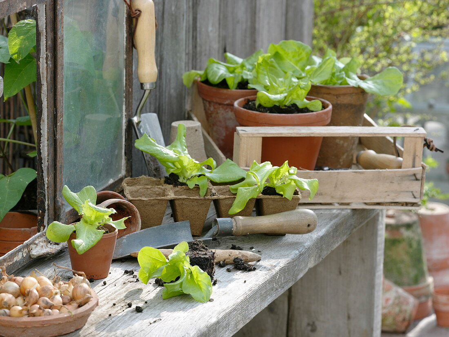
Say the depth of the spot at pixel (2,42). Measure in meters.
1.227 meters
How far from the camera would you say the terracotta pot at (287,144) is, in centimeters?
137.1 centimeters
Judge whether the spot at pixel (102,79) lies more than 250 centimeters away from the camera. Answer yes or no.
no
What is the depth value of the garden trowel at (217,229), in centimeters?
120.6 centimeters
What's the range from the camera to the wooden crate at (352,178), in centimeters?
136.1 centimeters
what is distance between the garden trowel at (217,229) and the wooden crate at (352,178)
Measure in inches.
11.1 inches
